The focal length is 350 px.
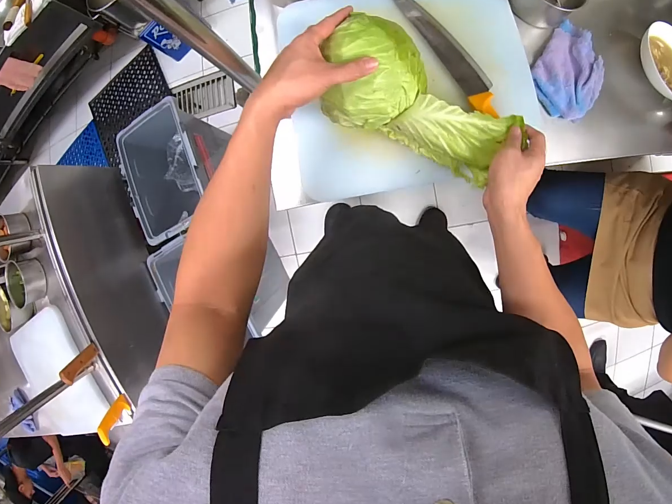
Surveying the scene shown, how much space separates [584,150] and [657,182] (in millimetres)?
370

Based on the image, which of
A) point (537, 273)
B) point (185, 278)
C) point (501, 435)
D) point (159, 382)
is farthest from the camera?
point (537, 273)

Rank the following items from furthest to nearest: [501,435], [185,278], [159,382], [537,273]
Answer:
[537,273]
[185,278]
[159,382]
[501,435]

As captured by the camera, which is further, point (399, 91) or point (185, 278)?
point (399, 91)

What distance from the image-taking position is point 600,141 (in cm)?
47.6

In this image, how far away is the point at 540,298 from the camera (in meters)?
0.337

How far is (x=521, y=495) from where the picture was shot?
126mm

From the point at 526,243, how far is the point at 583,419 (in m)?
0.236

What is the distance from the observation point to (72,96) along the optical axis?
1464 millimetres

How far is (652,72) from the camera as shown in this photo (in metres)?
0.366

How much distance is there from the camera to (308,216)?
1411mm

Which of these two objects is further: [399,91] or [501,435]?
[399,91]

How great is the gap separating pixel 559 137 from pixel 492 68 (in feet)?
0.562

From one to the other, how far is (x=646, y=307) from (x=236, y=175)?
991 mm

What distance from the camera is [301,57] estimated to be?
1.059 feet

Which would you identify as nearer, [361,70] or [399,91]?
[361,70]

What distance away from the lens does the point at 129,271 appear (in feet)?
2.734

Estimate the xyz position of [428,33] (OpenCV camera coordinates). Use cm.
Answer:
(13.6, -34.0, 44.5)

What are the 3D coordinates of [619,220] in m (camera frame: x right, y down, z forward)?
(0.680, -0.071, 0.625)

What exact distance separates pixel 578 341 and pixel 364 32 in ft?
1.429

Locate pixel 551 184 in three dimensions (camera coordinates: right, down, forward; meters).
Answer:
(0.505, -0.159, 0.689)

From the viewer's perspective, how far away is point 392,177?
49.8 cm

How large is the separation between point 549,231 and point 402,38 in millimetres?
1337
